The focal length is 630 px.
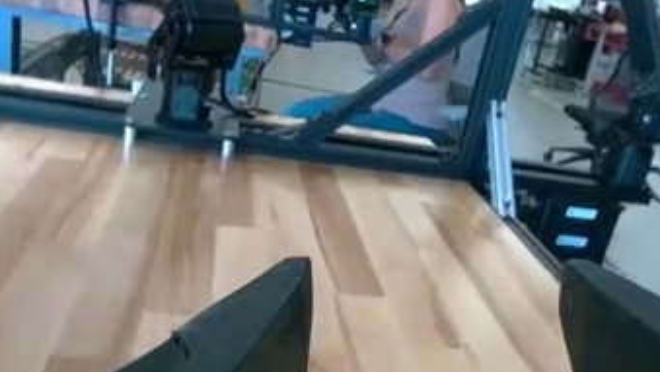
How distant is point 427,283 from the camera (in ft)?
1.736

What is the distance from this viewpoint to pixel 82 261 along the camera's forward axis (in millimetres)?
469

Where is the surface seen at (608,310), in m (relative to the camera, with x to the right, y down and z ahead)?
(0.039, 0.018, 0.085)

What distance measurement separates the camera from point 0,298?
1.356 feet

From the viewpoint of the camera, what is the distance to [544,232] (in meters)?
0.838

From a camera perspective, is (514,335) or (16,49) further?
(16,49)

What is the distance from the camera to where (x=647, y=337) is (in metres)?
0.075

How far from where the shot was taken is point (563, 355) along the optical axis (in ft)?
1.506

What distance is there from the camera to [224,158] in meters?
0.722

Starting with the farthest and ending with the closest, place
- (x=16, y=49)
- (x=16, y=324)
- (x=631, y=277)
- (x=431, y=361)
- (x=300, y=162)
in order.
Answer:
(x=631, y=277)
(x=16, y=49)
(x=300, y=162)
(x=431, y=361)
(x=16, y=324)

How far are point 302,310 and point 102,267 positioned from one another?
0.407m

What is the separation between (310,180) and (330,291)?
238 millimetres

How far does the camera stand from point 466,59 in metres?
0.808

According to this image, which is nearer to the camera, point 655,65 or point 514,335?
point 514,335

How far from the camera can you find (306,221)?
1.992 feet

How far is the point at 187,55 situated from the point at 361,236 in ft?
0.956

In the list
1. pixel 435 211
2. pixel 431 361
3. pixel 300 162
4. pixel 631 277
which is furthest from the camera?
pixel 631 277

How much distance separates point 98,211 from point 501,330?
345mm

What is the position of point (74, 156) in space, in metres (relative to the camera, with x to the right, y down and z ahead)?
(-0.250, -0.029, 0.649)

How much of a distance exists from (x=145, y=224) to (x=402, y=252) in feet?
0.736

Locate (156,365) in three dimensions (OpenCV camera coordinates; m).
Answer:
(-0.018, 0.019, 0.070)

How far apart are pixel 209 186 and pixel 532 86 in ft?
13.279

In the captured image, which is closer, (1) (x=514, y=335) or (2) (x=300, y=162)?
(1) (x=514, y=335)
